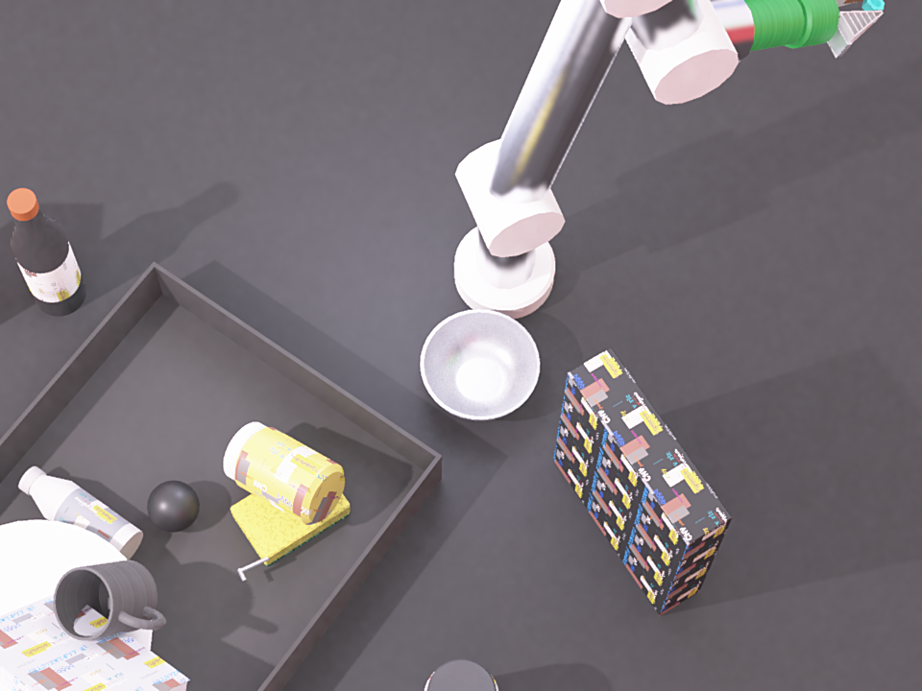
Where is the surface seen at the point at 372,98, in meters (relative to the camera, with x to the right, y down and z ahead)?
(-0.108, -0.301, 2.365)

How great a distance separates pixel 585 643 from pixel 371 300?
1.546 ft

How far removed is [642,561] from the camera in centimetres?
206.3

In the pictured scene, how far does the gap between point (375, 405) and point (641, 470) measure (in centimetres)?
41.1

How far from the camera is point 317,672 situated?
6.839 feet

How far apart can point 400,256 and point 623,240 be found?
0.868 ft

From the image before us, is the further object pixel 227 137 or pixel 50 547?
pixel 227 137

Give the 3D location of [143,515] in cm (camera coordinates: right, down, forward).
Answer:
(-35.1, 18.8, 214.8)

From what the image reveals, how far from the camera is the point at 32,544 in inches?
81.45

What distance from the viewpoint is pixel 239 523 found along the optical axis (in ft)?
6.96

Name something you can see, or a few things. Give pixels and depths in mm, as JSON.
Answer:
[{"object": "bottle", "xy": [80, 510], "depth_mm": 2099}]

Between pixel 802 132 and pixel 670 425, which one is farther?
pixel 802 132

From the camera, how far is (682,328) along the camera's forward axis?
2.25 m

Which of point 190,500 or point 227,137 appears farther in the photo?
point 227,137

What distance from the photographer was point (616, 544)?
2.12 metres

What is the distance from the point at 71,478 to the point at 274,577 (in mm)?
256

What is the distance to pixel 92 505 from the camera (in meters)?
2.11

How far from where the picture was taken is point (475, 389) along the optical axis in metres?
2.21
